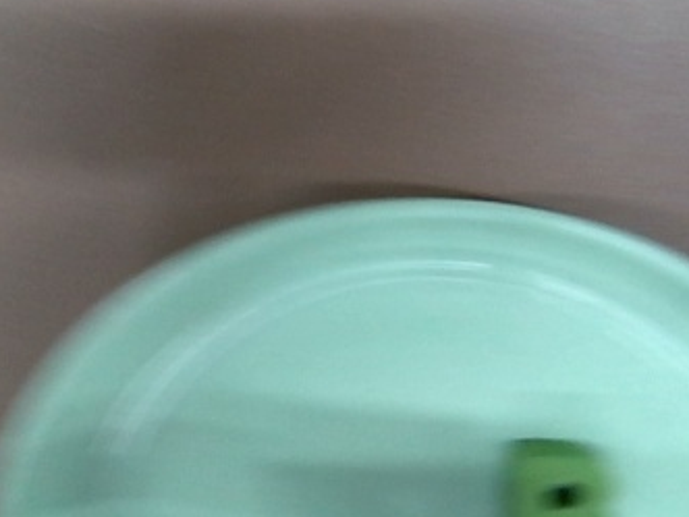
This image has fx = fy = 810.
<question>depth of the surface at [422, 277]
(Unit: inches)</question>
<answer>About 6.6 inches.</answer>
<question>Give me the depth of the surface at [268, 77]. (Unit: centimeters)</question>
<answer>Its depth is about 16.7 centimeters.</answer>
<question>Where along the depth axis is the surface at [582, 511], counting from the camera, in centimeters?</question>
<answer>The camera is 17.3 centimeters from the surface at [582, 511].</answer>
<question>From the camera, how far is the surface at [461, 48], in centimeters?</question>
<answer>About 16.1 centimeters from the camera.</answer>
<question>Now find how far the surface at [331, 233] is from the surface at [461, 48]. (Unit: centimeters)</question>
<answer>Straight line: 4.6 centimeters.</answer>
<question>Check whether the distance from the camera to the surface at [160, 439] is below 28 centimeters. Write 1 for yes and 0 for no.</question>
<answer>1</answer>
